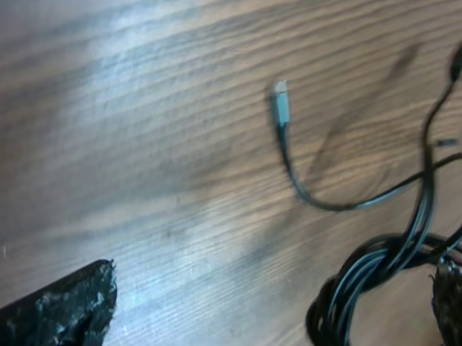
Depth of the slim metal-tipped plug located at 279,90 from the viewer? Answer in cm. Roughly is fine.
23 cm
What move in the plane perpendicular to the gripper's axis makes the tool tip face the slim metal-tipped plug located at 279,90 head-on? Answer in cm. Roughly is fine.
right: 0 cm, then up: 2 cm
